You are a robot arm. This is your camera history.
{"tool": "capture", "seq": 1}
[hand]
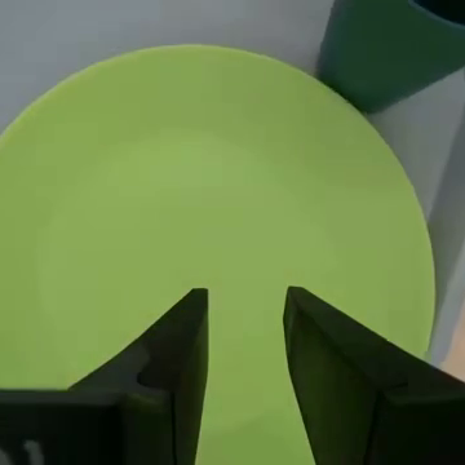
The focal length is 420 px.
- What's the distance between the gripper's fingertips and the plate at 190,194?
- 12.6 centimetres.
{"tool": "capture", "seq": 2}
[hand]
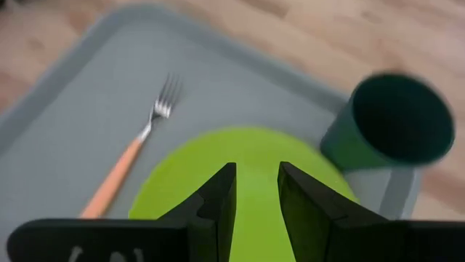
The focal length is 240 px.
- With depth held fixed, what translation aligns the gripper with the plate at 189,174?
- 5.9 centimetres left, then 7.7 centimetres down.
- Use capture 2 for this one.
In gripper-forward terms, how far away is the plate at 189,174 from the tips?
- 12.7 centimetres.
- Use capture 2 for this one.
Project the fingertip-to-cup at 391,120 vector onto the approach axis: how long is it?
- 11.9 centimetres.
